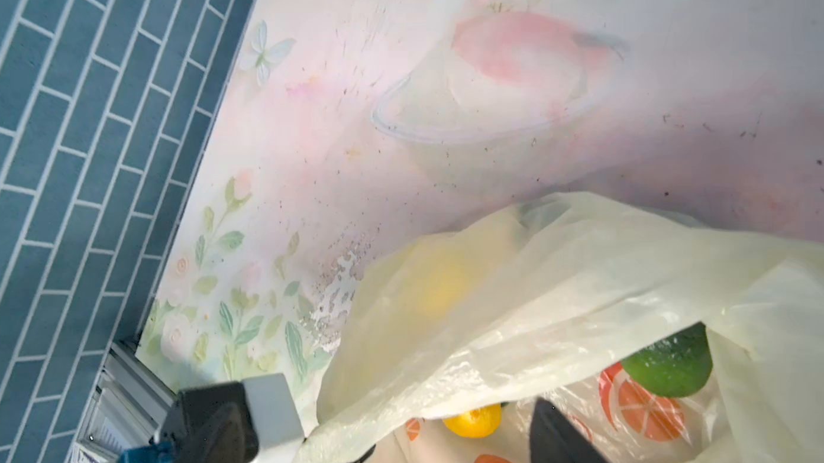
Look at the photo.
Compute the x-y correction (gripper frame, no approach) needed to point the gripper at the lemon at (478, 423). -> Go 87 millimeters right and 230 millimeters down.
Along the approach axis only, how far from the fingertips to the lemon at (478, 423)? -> About 160 millimeters, forward only.
